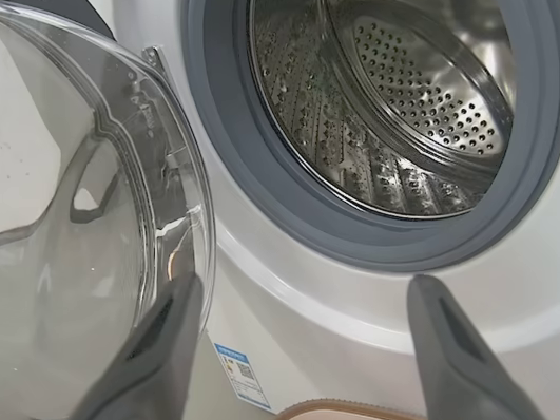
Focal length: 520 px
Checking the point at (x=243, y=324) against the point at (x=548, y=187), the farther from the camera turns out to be the point at (x=243, y=324).
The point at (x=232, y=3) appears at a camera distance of 0.43 m.
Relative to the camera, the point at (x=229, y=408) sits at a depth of 0.72 m.
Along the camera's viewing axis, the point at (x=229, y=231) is 0.53 m out.
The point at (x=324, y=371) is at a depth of 0.54 m.
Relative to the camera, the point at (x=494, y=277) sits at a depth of 0.37 m.
